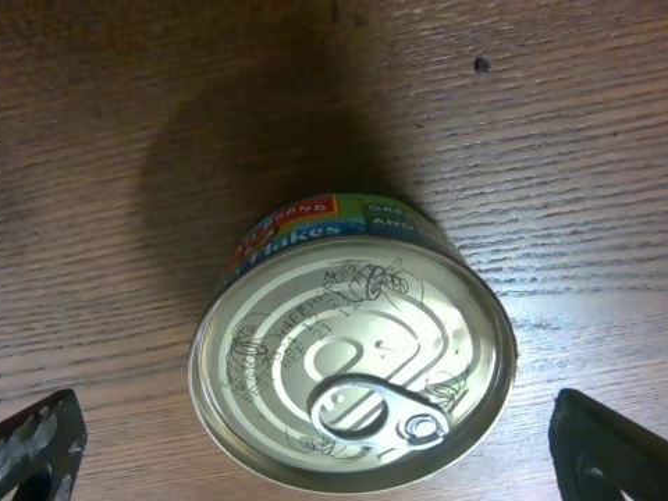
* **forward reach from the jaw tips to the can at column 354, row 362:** 13 millimetres
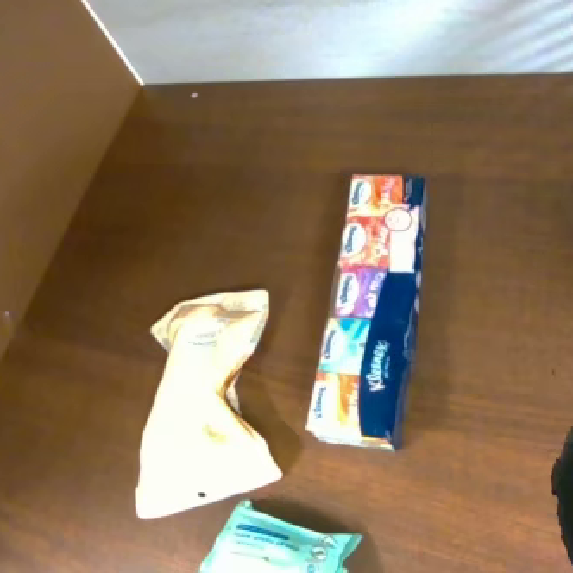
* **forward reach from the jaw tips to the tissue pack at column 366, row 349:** 338 millimetres
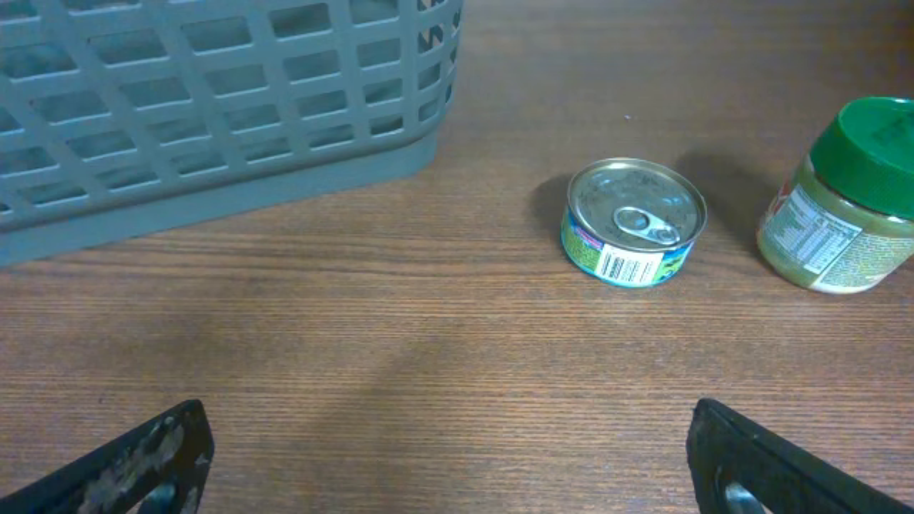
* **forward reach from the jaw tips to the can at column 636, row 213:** 172 millimetres
